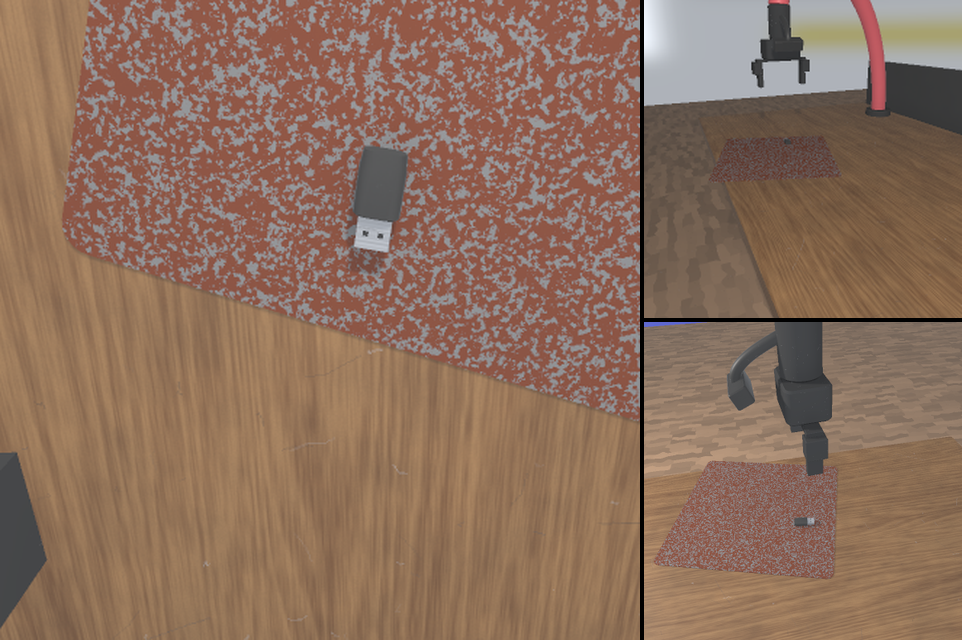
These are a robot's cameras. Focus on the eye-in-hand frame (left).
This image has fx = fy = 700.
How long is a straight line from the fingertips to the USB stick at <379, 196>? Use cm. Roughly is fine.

14

